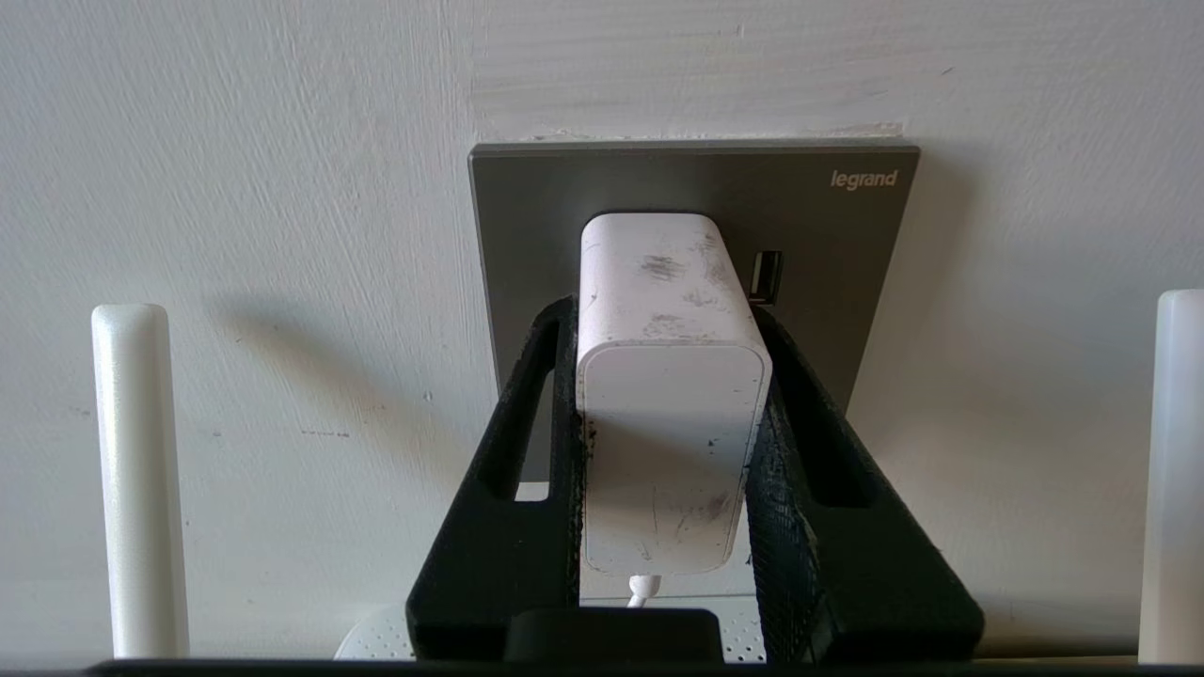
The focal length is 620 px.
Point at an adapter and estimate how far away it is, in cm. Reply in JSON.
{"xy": [669, 377], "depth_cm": 9.4}
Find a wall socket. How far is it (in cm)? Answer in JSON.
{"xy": [829, 253], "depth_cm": 12.8}
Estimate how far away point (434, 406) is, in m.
0.158
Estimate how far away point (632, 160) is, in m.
0.118
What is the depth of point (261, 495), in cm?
17.4
